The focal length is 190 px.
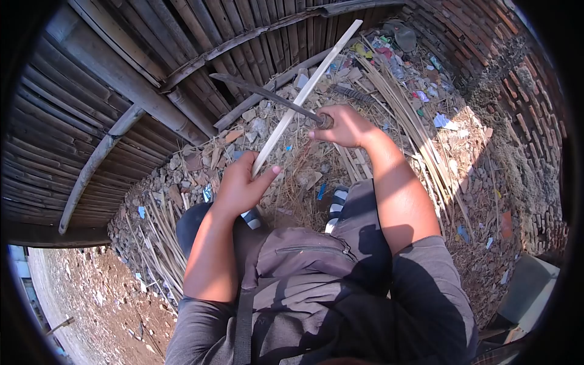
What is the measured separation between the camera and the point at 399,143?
2.425 ft

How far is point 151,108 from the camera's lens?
16.93 inches

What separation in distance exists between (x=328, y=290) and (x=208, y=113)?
730 mm

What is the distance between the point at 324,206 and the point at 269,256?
1.597 feet

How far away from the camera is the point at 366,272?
339 mm

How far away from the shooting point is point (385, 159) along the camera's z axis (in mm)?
291

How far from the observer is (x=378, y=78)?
0.78m

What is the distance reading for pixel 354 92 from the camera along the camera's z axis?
0.74m

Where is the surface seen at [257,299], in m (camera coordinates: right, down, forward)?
(-0.066, 0.252, 0.333)

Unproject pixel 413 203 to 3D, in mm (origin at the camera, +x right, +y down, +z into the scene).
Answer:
(207, 40, 262)

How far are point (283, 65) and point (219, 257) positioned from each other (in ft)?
2.60

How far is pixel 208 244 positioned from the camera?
28.3 centimetres

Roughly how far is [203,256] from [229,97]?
2.309ft

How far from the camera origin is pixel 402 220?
273 mm

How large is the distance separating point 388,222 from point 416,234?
5.8cm

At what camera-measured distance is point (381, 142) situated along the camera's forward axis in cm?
29.6

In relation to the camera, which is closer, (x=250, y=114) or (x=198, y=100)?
(x=198, y=100)

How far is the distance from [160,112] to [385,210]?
66.8 centimetres

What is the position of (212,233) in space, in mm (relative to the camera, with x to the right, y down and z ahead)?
(-128, 89, 285)

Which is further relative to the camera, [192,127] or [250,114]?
[250,114]
